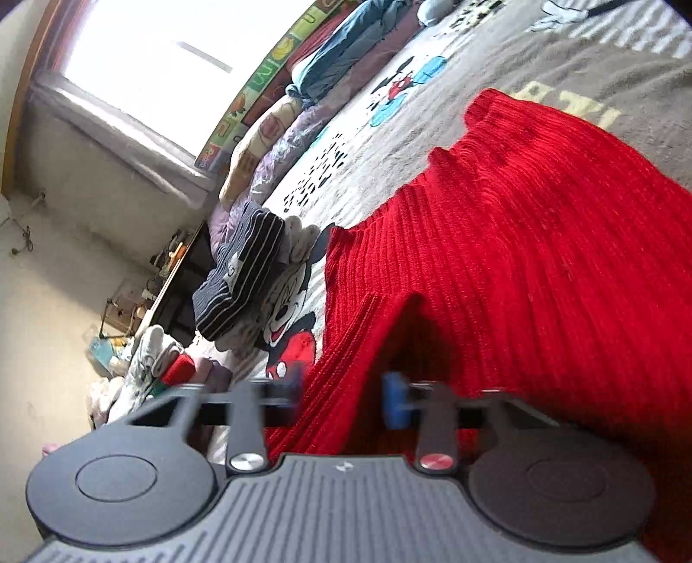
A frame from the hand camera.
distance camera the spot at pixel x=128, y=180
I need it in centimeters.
149.0 cm
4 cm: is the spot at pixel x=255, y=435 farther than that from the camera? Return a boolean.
true
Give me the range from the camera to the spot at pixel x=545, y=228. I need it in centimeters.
10.7 cm
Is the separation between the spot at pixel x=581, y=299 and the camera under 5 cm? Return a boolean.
false
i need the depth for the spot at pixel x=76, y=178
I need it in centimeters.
142.3 cm
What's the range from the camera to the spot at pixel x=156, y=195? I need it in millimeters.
1581 mm
